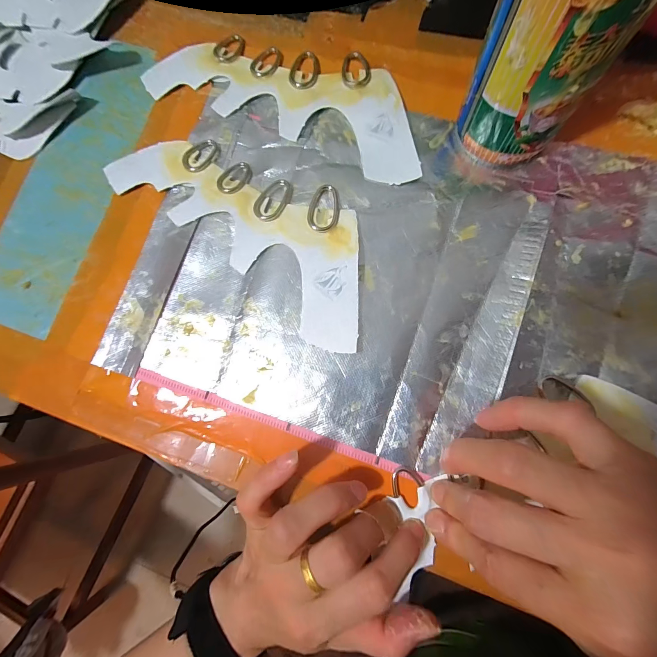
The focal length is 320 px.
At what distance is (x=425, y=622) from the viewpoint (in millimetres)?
164

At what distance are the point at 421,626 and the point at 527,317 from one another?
0.596 feet

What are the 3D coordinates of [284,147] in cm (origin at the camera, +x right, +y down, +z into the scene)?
(-3.2, -13.0, 23.5)

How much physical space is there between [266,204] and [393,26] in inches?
6.79

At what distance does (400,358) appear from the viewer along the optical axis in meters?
0.204

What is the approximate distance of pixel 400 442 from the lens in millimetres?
196

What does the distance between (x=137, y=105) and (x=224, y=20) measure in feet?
0.324

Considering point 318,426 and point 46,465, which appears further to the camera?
point 46,465

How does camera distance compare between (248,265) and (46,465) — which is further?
(46,465)

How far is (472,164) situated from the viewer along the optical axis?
0.228m

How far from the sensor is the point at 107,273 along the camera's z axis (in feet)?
0.740

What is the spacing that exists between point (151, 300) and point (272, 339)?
90 mm

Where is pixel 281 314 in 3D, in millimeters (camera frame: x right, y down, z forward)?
(-31, -9, 210)

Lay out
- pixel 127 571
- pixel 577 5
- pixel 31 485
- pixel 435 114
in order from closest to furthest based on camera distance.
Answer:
pixel 577 5 → pixel 435 114 → pixel 31 485 → pixel 127 571

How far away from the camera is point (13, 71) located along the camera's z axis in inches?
9.95

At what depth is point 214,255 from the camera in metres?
0.221

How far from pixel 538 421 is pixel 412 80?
0.827ft

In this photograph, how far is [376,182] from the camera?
0.732 ft

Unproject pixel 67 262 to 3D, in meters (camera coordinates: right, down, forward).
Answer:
(-0.190, -0.048, 0.229)

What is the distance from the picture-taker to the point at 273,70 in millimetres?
245

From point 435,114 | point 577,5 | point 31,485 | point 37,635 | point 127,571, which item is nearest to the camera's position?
point 577,5

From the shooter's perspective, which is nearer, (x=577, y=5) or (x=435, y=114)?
(x=577, y=5)

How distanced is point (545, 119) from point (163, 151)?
0.247m
